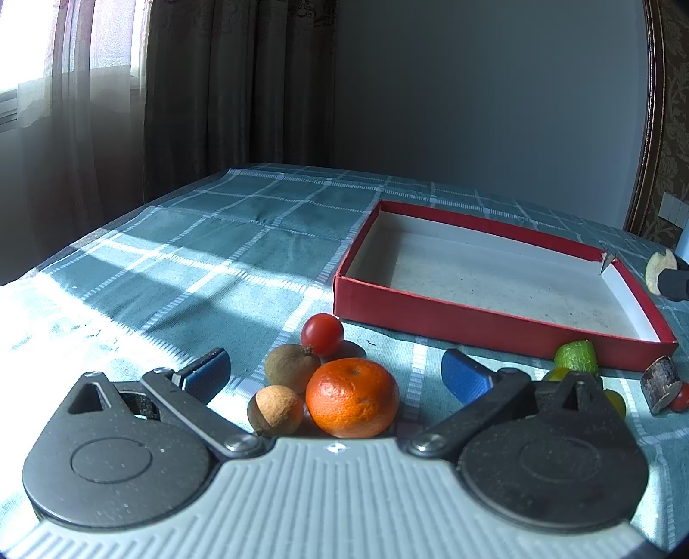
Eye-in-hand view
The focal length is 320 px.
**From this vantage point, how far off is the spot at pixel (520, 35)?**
approx. 75 centimeters

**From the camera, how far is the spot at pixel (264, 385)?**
approx. 17 centimeters

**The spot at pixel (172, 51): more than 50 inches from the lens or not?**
no

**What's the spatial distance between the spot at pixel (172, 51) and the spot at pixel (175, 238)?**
approx. 69 centimeters

